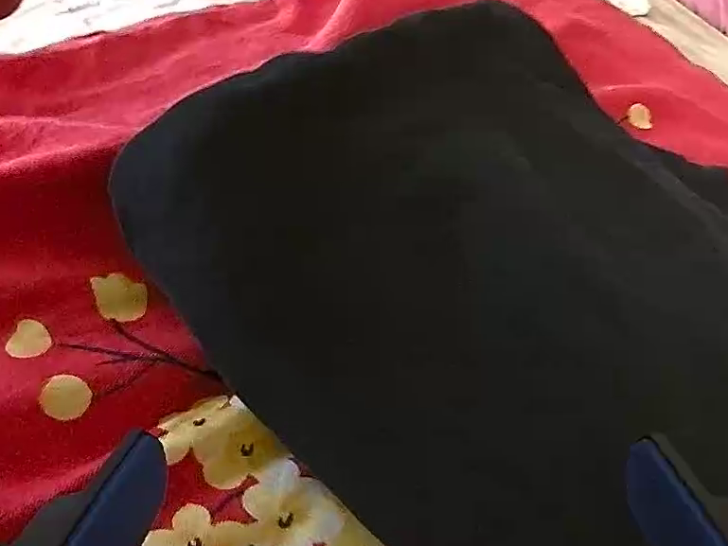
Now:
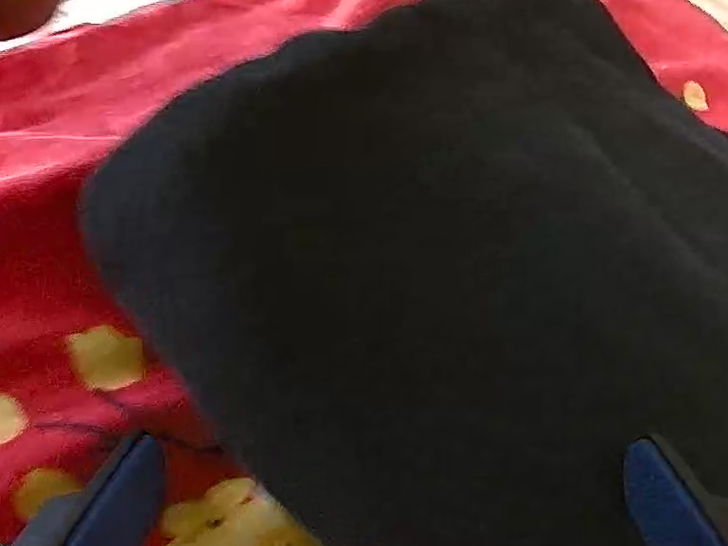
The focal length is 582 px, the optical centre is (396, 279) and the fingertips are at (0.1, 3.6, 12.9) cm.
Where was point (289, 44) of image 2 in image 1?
[277, 59]
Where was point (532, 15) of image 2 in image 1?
[484, 42]
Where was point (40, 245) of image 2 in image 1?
[70, 208]
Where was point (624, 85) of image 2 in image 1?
[564, 105]
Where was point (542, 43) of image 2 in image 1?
[492, 66]
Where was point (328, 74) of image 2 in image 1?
[302, 89]
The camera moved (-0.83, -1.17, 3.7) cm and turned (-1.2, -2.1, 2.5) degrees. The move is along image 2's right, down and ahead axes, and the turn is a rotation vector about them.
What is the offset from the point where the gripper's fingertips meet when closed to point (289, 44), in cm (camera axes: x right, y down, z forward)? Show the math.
In image 1: (277, 59)
Lens distortion: too large to triangulate
Depth ~ 13.0 cm
Right of the camera ~ -2.6 cm
Down from the camera ~ -5.7 cm
From the fingertips = (right, down, depth) - fingertips = (-2.6, -5.7, 13.0) - (0.1, 3.6, 12.9) = (-2.7, -9.3, 0.1) cm
Would closing now pinch that exact spot? no
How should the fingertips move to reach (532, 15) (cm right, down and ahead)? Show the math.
In image 1: (484, 42)
Lens distortion: too large to triangulate
Depth ~ 18.5 cm
Right of the camera ~ 4.8 cm
Down from the camera ~ -9.2 cm
From the fingertips = (right, down, depth) - fingertips = (4.8, -9.2, 18.5) - (0.1, 3.6, 12.9) = (4.7, -12.8, 5.6) cm
Would closing now pinch that exact spot? no
